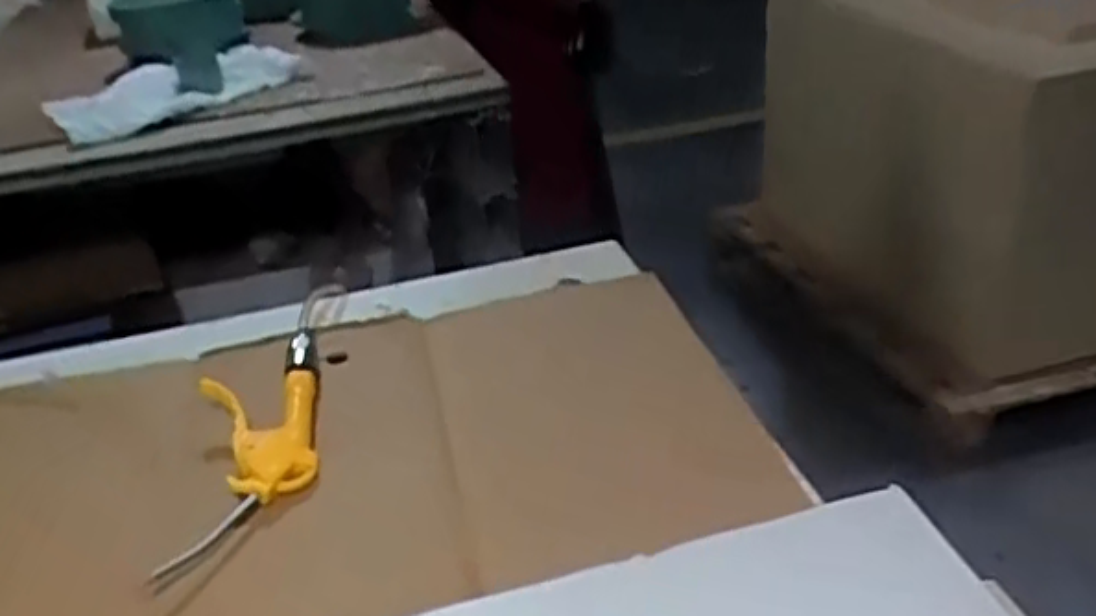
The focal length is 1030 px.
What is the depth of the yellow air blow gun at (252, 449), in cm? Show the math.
Opposite edges: (310, 330), (150, 580)
True span ≈ 21.0 cm
Apparent span = √((310 - 150)² + (580 - 330)²) = 297 px
Depth = focal length × true span / apparent span = 1030 × 21.0 / 297 = 72.8 cm
